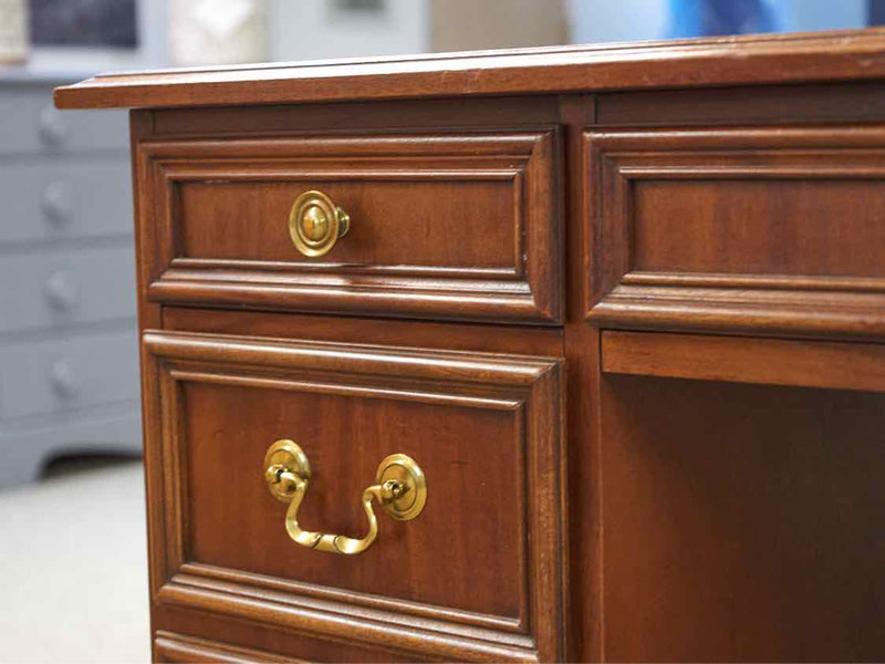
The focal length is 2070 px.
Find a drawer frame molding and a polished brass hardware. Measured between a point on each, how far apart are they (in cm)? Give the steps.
Drawer frame molding: pixel (362, 280), depth ~ 126.0 cm
Polished brass hardware: pixel (385, 490), depth ~ 126.2 cm
Offset in the image plane ~ 12.9 cm
Depth offset = 126.2 - 126.0 = 0.2 cm
Distance = sqrt(offset in the image plane**2 + depth offset**2) = sqrt(12.9**2 + 0.2**2) = 12.9 cm
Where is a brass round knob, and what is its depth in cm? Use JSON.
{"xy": [316, 224], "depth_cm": 125.5}
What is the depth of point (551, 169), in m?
1.183
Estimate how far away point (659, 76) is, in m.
1.129
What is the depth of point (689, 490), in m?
1.252
